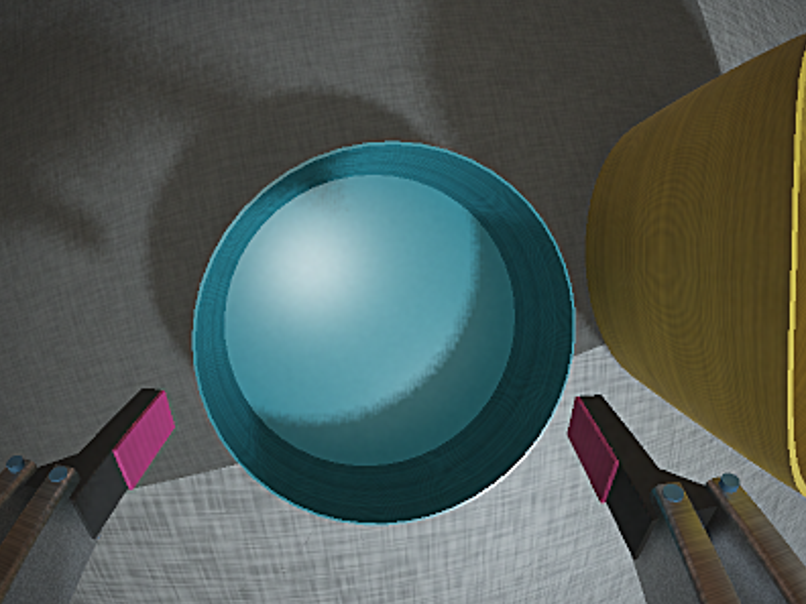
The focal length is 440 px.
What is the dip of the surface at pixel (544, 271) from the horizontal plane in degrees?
87
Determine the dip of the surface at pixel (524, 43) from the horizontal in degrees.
0
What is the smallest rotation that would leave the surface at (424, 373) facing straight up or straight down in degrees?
0
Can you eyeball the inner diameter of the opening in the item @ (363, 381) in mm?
139
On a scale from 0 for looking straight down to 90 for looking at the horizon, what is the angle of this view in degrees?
15
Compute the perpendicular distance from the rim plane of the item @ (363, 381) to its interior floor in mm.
45
